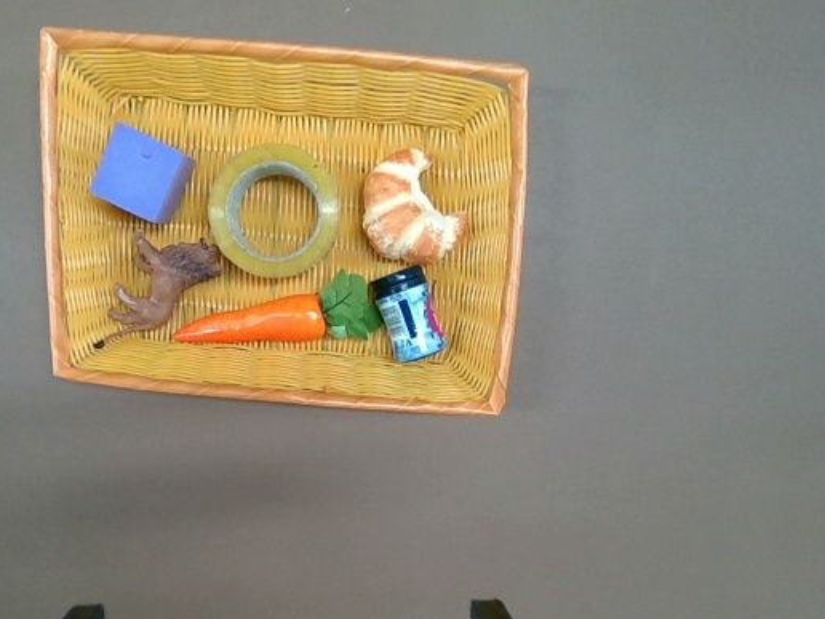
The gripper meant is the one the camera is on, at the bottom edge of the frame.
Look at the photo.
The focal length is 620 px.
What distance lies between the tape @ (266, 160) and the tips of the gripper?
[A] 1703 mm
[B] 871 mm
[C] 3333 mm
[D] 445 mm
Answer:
[D]
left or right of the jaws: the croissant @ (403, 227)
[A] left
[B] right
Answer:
[B]
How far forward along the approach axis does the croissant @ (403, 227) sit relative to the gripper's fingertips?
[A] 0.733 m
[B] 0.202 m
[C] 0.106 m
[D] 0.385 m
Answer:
[D]
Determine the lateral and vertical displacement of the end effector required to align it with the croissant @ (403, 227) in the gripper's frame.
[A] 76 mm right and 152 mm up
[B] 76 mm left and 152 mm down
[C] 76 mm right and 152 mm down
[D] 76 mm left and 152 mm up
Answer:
[A]
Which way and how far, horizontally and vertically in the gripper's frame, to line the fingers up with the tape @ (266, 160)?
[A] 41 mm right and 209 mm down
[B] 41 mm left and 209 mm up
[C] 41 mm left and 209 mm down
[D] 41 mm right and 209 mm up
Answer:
[B]
